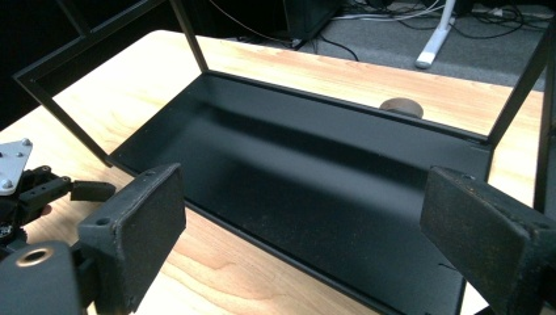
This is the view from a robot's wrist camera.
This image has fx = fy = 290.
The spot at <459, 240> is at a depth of 77 mm.
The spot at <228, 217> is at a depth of 240 mm.
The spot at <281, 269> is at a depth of 208 mm.
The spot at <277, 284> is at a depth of 201 mm.
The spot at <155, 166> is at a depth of 295 mm.
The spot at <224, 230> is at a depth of 237 mm.
